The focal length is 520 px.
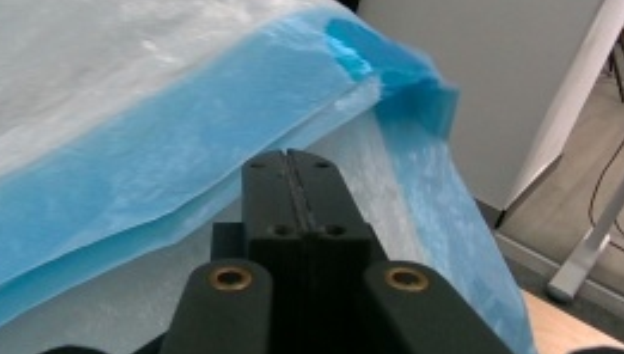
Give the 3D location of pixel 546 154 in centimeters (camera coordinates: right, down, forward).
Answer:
(86.5, -8.8, 207.7)

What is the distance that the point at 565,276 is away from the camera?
1.647 metres

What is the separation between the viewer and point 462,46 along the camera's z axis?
5.785ft

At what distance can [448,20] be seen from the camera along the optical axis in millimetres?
1758

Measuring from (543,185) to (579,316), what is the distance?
0.785 m

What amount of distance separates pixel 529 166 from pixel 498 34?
18.66 inches

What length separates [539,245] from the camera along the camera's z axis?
6.024ft

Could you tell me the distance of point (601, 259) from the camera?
6.075ft

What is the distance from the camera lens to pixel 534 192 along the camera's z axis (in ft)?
7.120

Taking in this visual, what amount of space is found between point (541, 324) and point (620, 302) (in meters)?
1.353

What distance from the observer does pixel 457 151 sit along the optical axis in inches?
74.77

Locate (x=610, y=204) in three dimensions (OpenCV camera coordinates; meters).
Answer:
(0.915, 0.083, 1.748)

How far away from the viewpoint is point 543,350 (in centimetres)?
46.7

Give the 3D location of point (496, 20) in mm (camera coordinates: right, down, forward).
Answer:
(560, -485, 1680)

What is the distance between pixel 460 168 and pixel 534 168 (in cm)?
28.4

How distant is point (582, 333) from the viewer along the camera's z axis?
1.639 ft
